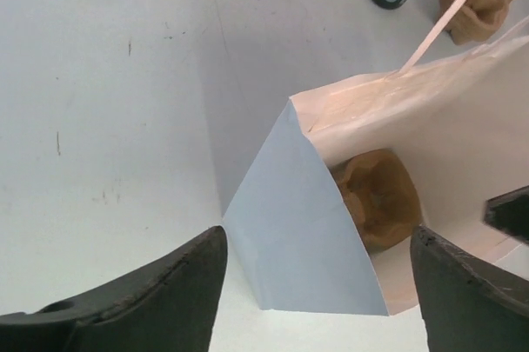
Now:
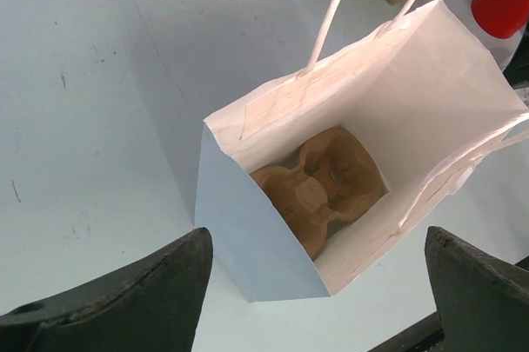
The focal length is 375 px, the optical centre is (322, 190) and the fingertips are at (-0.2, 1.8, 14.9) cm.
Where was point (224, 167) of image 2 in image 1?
[296, 153]
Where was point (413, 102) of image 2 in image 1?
[478, 138]
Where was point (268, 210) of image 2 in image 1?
[335, 207]
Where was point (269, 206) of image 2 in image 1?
[338, 202]
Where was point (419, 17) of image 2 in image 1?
[511, 49]
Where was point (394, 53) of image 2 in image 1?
[471, 83]
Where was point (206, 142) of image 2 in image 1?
[282, 124]
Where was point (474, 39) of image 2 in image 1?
out of view
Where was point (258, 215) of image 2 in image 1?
[320, 210]
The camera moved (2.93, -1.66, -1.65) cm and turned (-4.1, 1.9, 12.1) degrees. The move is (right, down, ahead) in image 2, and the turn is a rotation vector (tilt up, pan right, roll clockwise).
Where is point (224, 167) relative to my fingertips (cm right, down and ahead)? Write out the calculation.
In image 1: (296, 153)
Lens distortion: small
With the camera's turn undone = (296, 153) rotated by (4.1, -1.9, -12.1) degrees = (273, 133)
Parallax in x = 273 - 224 = 49 px
Pixels from centre = 273 - 322 = -49 px
Depth = (focal length * move right - pixels from centre * move ahead) / parallax = (375 * 2.93 - (-49) * (-1.65)) / 49 = (1098.75 - 80.85) / 49 = 1017.9 / 49 = 20.8 cm
Right of the camera = (x - centre x) * depth / focal length = (224 - 322) * 20.8 / 375 = -5.4 cm
Down from the camera = (y - centre y) * depth / focal length = (167 - 190) * 20.8 / 375 = -1.3 cm
Offset = (right, down, depth) - fingertips = (-5.4, -1.3, 20.8) - (-0.2, 1.8, 14.9) = (-5.2, -3.1, 5.9) cm
Between the fingers? no
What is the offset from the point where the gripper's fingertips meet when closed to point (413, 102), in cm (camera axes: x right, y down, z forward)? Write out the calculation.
In image 1: (478, 138)
Lens distortion: small
With the camera's turn undone = (478, 138) rotated by (4.1, -1.9, -12.1) degrees = (449, 81)
Parallax in x = 449 - 413 = 36 px
Pixels from centre = 449 - 322 = 127 px
Depth = (focal length * move right - pixels from centre * move ahead) / parallax = (375 * 2.93 - 127 * (-1.65)) / 36 = (1098.75 - (-209.55)) / 36 = 1308.3 / 36 = 36.3 cm
Right of the camera = (x - centre x) * depth / focal length = (413 - 322) * 36.3 / 375 = 8.8 cm
Down from the camera = (y - centre y) * depth / focal length = (102 - 190) * 36.3 / 375 = -8.5 cm
Offset = (right, down, depth) - fingertips = (8.8, -8.5, 36.3) - (-0.2, 1.8, 14.9) = (9.0, -10.3, 21.4) cm
Between the fingers? no
